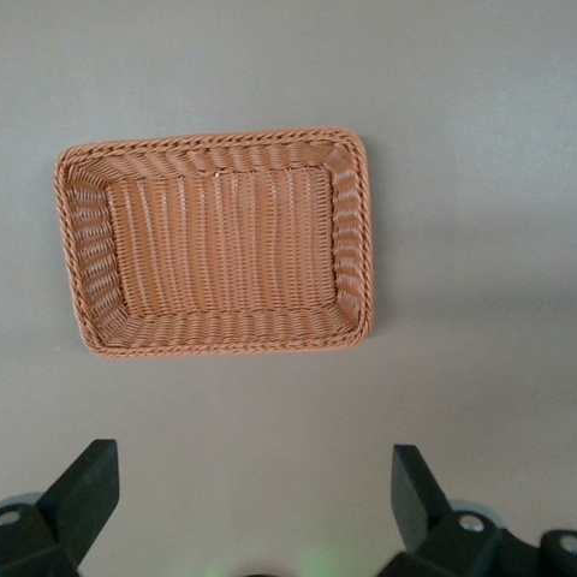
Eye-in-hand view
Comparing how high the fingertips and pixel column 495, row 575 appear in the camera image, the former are higher.
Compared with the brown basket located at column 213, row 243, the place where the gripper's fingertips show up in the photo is lower.
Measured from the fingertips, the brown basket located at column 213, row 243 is 44.1 centimetres away.
